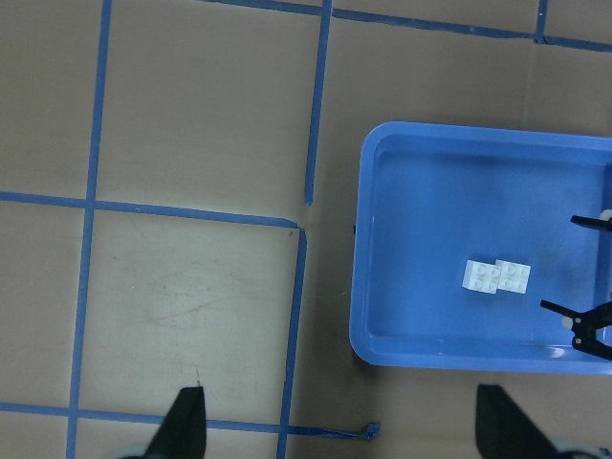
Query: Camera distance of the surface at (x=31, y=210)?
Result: The camera is 0.492 m from the surface at (x=31, y=210).
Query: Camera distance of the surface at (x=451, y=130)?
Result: The camera is 0.478 m from the surface at (x=451, y=130).
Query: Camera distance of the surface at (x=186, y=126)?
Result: The camera is 0.496 m from the surface at (x=186, y=126).
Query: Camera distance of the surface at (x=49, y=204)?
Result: The camera is 0.493 m from the surface at (x=49, y=204).
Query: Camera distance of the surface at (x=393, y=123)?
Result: The camera is 0.476 m from the surface at (x=393, y=123).
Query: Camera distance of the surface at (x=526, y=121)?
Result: The camera is 0.511 m from the surface at (x=526, y=121).
